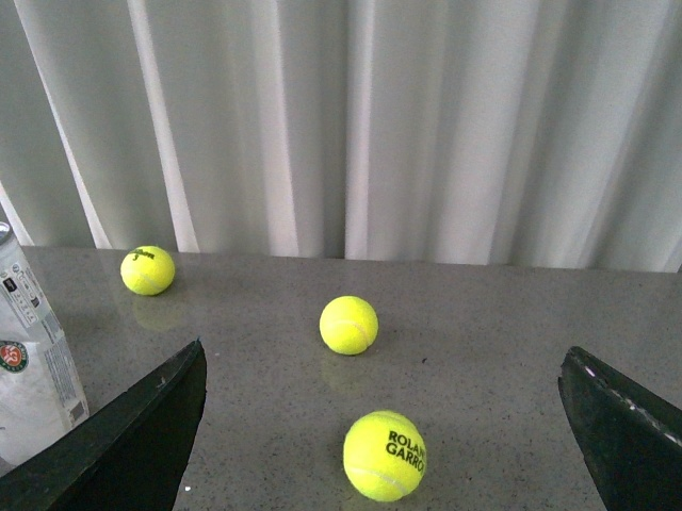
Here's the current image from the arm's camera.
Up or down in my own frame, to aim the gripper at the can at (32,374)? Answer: down
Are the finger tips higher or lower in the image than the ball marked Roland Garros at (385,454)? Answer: higher
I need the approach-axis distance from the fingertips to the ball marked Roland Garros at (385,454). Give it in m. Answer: 0.13 m
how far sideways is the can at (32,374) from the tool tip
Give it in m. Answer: 0.24 m left
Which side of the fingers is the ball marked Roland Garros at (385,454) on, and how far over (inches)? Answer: 1 in right
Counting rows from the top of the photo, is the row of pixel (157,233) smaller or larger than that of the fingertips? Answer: smaller
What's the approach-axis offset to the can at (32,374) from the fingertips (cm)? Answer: 16 cm
